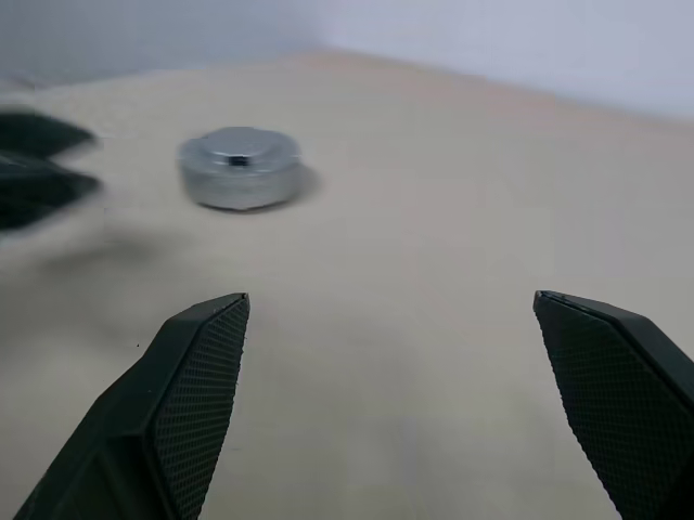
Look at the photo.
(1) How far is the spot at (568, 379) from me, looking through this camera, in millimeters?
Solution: 89 millimeters.
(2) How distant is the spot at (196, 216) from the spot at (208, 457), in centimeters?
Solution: 24.3 centimeters.
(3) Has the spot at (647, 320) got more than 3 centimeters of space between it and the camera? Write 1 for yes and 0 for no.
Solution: 1
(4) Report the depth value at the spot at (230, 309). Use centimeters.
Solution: 9.0 centimeters.
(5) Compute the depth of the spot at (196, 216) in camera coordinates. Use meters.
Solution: 0.295 meters.
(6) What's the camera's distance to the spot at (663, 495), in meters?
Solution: 0.063 meters.
